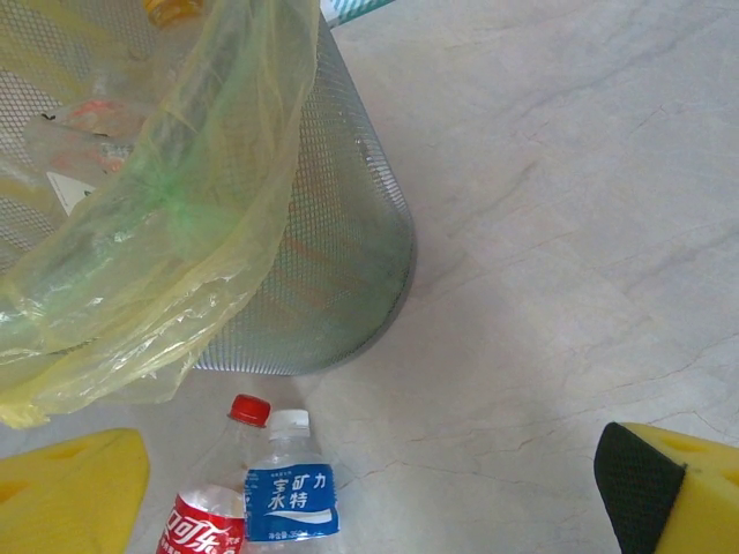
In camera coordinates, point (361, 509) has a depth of 34.3 cm.
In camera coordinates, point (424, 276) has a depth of 38.2 cm.
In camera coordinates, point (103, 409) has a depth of 45.9 cm.
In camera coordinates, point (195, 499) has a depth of 33.1 cm.
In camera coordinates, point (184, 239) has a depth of 13.6 cm.
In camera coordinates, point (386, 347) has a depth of 37.5 cm.
